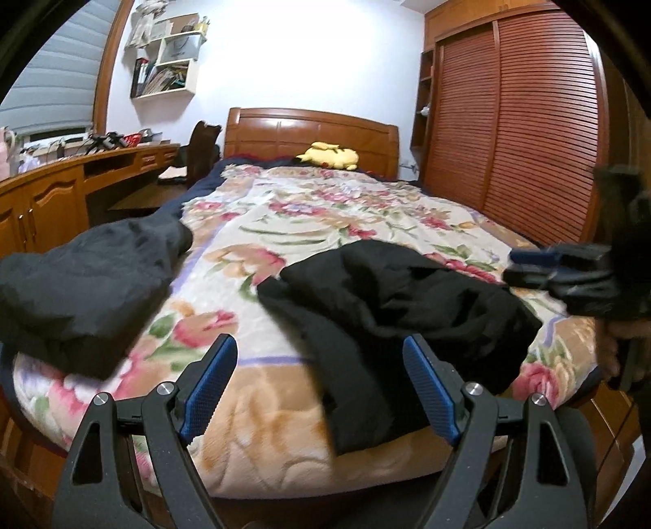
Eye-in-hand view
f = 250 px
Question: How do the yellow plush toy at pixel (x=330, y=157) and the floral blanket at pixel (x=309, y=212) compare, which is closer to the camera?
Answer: the floral blanket

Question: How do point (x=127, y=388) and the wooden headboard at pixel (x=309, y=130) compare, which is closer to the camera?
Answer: point (x=127, y=388)

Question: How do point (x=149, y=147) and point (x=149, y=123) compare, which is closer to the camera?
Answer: point (x=149, y=147)

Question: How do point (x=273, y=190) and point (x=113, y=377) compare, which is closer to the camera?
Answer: point (x=113, y=377)

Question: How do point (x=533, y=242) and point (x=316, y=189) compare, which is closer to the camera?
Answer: point (x=533, y=242)

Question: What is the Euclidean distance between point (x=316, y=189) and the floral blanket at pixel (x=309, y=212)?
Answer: 457mm

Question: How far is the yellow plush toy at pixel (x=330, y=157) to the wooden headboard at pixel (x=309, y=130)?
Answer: 330mm

